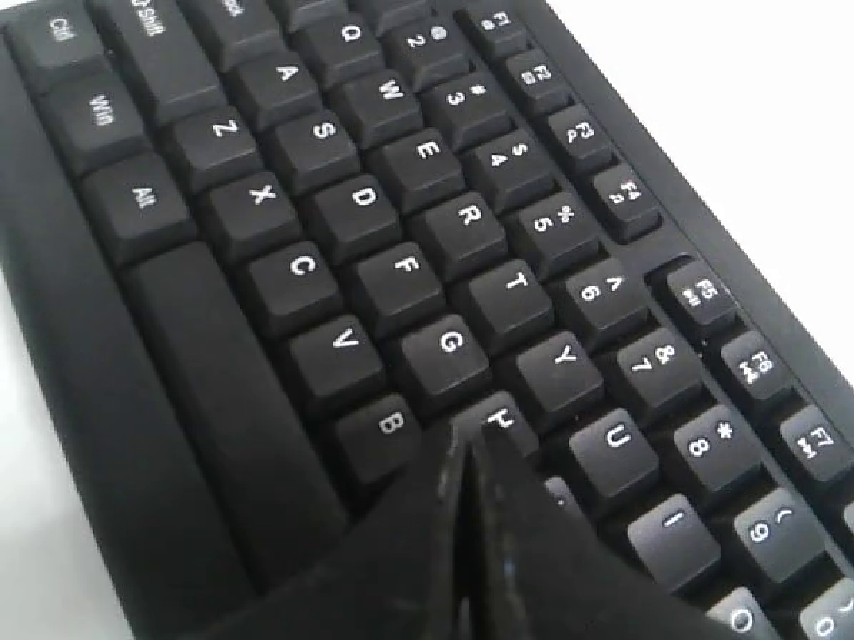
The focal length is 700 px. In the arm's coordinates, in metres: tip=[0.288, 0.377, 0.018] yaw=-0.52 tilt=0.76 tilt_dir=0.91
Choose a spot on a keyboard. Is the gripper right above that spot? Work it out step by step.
Keyboard: at (309, 229)
Spot straight below the gripper: (457, 520)
Offset right in the picture: about -0.032 m
Offset up in the picture: about 0.060 m
Picture right, in the arm's axes = (cos(yaw), sin(yaw)) = (cos(-0.52), sin(-0.52)) = (0.868, -0.497)
Picture up, in the arm's axes = (-sin(yaw), cos(yaw)) = (0.497, 0.868)
Move = offset right * picture right + offset up * picture up = -0.032 * (0.868, -0.497) + 0.060 * (0.497, 0.868) = (0.002, 0.068) m
Target = tip + move = (0.288, 0.377) + (0.002, 0.068) = (0.290, 0.445) m
Distance to move = sqrt(0.002^2 + 0.068^2) = 0.068 m
Lined up (within 0.02 m)? 0.068 >= 0.02, so no
